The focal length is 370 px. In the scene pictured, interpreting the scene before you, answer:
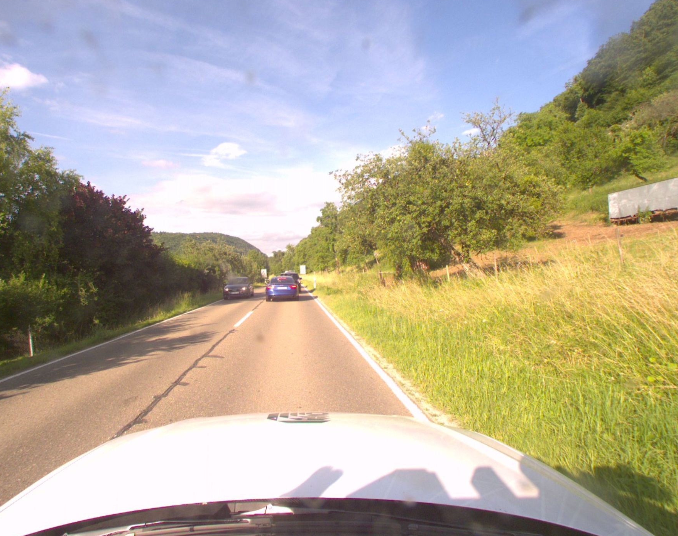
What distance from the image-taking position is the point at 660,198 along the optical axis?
26130 mm

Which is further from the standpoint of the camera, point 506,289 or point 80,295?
point 80,295

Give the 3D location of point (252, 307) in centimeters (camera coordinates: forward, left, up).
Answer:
(1684, 407, -180)

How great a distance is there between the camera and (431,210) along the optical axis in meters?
13.1

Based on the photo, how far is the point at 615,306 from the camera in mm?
5448

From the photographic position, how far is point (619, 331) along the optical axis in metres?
5.20

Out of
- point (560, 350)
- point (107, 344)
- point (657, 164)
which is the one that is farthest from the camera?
point (657, 164)

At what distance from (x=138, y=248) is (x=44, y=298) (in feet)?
25.7

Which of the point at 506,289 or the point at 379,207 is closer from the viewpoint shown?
the point at 506,289

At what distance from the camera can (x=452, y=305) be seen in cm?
911

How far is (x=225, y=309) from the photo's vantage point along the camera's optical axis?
1643 centimetres

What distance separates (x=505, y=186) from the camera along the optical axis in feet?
45.4

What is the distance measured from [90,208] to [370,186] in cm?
1349

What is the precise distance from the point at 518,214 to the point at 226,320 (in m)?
12.4

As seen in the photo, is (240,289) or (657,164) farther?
(657,164)

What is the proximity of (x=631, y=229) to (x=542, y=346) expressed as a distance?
2546 cm

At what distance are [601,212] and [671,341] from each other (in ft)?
121

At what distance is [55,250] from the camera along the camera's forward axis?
13999mm

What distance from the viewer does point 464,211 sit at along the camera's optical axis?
13.9 m

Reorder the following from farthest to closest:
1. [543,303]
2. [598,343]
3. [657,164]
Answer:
[657,164] > [543,303] > [598,343]

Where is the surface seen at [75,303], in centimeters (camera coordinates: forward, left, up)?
(1405, 1085, -145)

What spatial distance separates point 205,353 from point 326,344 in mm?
2450

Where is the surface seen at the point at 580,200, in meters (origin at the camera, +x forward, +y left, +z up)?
(39.40, -22.81, 6.37)
